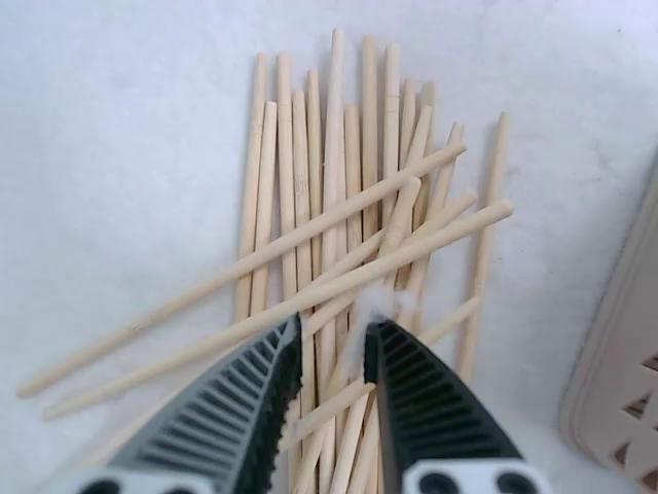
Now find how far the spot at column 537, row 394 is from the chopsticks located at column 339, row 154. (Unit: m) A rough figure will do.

0.12 m.

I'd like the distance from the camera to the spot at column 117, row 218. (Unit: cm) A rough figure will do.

18 cm.

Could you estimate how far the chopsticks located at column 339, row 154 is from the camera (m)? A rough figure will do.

0.17 m.

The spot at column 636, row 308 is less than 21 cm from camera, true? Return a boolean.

True

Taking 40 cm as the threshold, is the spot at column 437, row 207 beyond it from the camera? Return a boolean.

False

